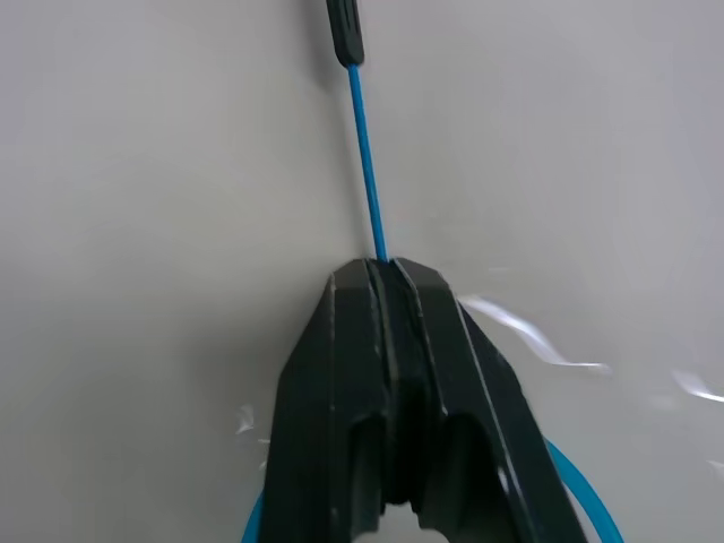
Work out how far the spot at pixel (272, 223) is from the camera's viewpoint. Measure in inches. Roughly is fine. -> 4 in
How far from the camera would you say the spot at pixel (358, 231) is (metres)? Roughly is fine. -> 0.10 m
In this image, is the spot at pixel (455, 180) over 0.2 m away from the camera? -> No
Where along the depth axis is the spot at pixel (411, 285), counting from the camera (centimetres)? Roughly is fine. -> 7 cm
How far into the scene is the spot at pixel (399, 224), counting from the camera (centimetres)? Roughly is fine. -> 10 cm
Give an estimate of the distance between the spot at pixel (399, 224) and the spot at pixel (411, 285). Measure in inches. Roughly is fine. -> 1 in
